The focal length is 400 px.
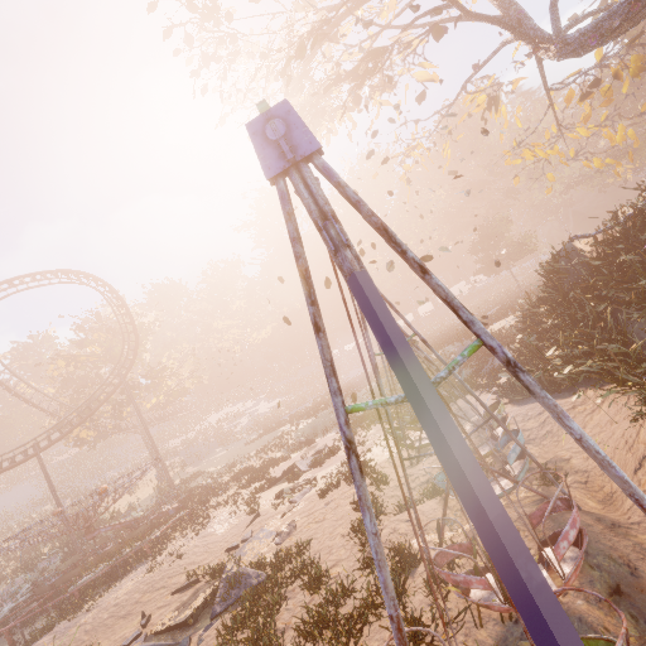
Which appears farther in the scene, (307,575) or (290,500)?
(290,500)

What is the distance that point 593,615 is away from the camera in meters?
6.03

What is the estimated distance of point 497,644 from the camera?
6000 millimetres

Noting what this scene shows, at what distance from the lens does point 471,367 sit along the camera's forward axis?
25.1 meters

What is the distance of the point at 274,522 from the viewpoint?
16.0 metres

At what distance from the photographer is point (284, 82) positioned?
23940mm

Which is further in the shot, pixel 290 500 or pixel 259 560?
pixel 290 500

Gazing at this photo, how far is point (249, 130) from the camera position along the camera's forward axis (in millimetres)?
2714

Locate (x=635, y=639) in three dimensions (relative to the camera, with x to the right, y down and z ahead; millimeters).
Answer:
(4339, 4395, 5755)

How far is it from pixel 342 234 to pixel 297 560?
11.1 m

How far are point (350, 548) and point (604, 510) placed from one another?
19.6 feet

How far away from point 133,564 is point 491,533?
80.3ft

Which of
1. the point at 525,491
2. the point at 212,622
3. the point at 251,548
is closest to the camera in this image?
the point at 525,491

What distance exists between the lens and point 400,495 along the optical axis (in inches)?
510

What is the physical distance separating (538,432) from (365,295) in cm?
1274

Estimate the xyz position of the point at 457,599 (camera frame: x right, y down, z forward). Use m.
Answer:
(2.23, 4.62, 6.85)

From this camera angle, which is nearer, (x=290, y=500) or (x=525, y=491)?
(x=525, y=491)

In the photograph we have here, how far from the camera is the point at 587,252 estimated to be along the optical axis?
1398 centimetres

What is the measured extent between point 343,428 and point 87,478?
70662mm

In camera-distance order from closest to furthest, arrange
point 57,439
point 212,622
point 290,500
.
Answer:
1. point 212,622
2. point 290,500
3. point 57,439

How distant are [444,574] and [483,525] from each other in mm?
5925

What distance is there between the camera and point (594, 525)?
7.42m

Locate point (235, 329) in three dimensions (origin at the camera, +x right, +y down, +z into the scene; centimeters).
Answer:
(-1591, 120, 7263)
